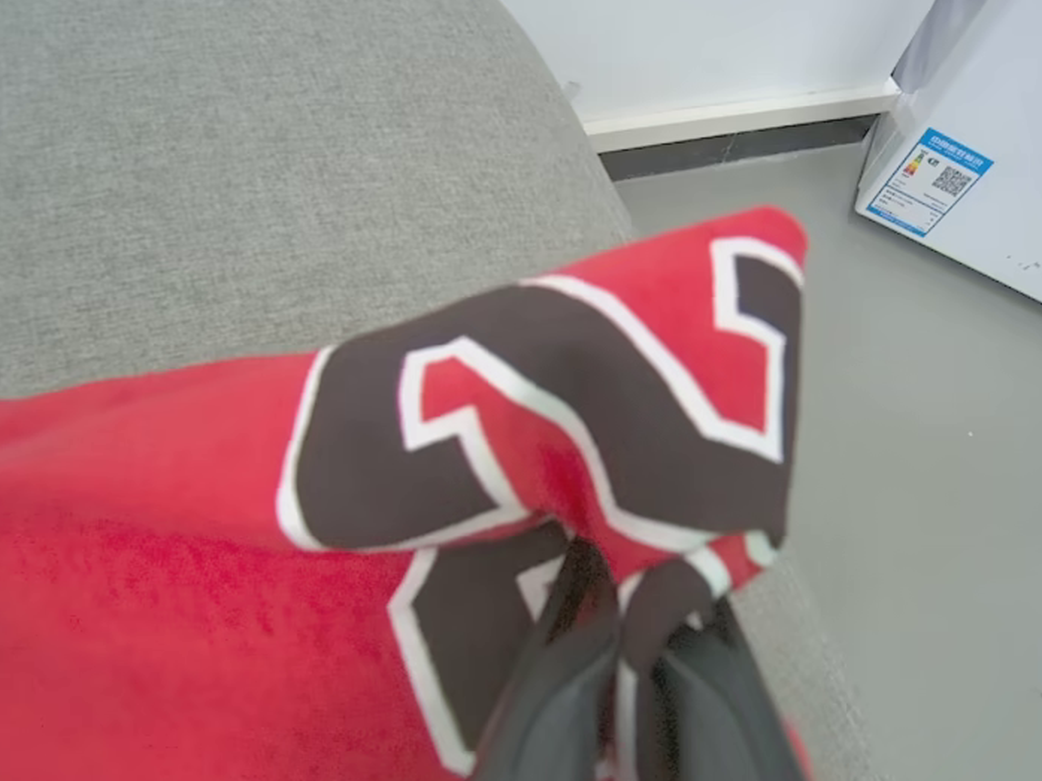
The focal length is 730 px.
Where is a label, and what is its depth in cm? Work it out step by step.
Pixel: (947, 166)
Opposite edges: (896, 226), (961, 145)
Span in pixels = √((961 − 896)² + (226 − 145)²) = 104 px
Physical span ≈ 9.9 cm
Distance from the camera = focal length × physical span ÷ span in pixels = 730 × 9.9 ÷ 104 = 69.5 cm
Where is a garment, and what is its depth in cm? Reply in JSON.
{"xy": [97, 647], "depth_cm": 14.6}
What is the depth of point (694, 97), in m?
0.651
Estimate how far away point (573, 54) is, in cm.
55.8
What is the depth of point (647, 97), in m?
0.629
